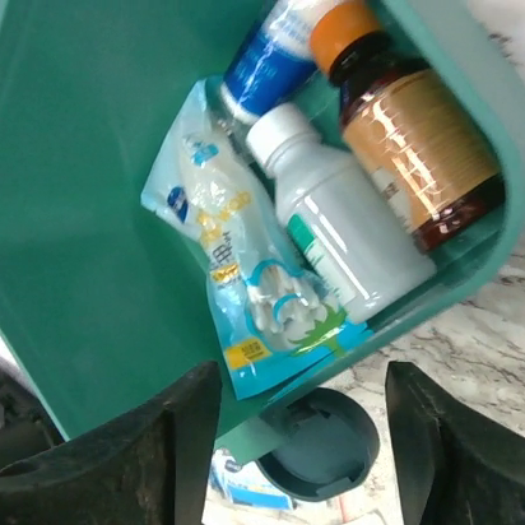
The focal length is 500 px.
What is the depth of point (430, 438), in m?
0.093
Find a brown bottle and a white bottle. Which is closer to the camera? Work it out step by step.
Brown bottle: pixel (416, 140), depth ≈ 18.0 cm
White bottle: pixel (337, 217), depth ≈ 20.8 cm
Depths: 18.0 < 20.8
Closer: brown bottle
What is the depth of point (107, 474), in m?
0.071
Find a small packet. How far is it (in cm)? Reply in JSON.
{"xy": [279, 321], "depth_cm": 25.2}
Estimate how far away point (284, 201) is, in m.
0.219
